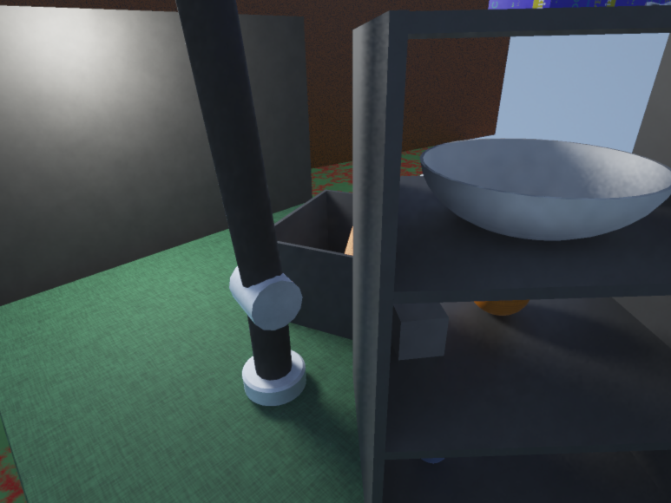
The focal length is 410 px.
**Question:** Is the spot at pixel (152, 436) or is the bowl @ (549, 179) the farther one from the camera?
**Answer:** the spot at pixel (152, 436)

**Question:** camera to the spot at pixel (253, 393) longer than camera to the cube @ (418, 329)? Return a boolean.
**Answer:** true

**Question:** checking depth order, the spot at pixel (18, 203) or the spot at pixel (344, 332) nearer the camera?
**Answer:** the spot at pixel (344, 332)

